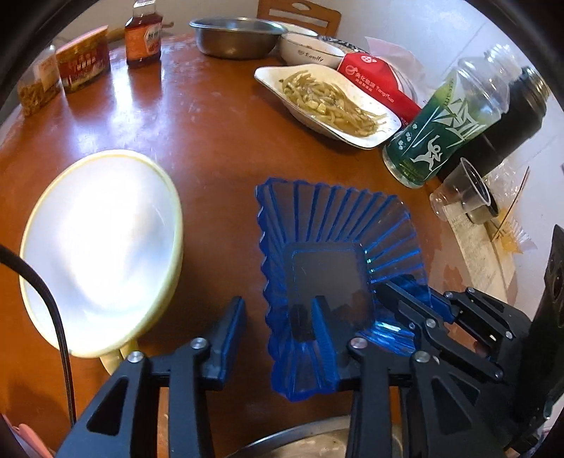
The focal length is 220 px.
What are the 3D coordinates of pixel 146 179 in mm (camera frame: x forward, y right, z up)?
(95, -70, 35)

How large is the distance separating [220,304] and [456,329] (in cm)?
25.1

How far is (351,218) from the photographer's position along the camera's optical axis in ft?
0.503

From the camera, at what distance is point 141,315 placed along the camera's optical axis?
0.236 ft

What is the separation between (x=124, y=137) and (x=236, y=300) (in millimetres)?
188

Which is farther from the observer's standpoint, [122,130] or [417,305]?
[122,130]

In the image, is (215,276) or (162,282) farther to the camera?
(215,276)

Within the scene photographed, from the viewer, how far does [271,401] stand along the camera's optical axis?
0.111 m

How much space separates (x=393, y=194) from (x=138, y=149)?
0.260 metres

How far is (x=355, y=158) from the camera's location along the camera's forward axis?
213 millimetres

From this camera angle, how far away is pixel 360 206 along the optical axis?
15.0cm

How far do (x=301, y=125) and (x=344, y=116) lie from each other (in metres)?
0.057

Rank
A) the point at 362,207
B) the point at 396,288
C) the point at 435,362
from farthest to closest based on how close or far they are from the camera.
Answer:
the point at 362,207 → the point at 396,288 → the point at 435,362

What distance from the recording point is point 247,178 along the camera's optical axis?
165mm

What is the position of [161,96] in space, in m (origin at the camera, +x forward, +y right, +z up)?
(0.180, -0.138, 0.175)

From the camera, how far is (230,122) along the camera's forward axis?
0.186 metres

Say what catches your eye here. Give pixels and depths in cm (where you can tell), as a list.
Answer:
- blue ribbed plastic dish [331,267]: 15.0 cm
- cream bowl [102,250]
- black thermos flask [508,119]
- round brown wooden table [197,140]: 16.7 cm

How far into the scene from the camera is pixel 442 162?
17.3 cm
